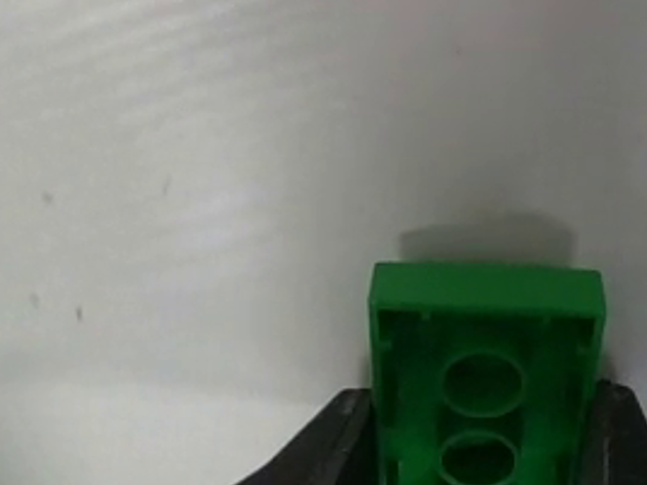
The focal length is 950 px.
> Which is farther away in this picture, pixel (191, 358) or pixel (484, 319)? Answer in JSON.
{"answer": "pixel (191, 358)"}
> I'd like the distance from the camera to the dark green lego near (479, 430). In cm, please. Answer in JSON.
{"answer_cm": 13.7}
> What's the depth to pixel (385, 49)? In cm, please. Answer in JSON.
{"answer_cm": 12.2}
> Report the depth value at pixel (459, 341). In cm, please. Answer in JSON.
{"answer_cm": 13.4}
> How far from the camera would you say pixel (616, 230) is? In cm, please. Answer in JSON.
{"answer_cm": 13.0}
